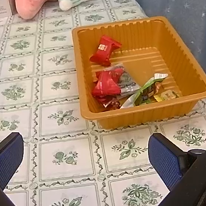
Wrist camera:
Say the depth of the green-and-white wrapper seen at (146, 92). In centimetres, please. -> 48.6 cm
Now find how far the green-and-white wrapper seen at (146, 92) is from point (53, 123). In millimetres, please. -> 172 mm
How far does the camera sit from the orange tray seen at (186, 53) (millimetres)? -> 494 mm
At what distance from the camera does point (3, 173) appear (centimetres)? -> 9.9 cm
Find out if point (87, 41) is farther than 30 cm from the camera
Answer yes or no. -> yes
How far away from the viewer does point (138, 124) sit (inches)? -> 18.3 in
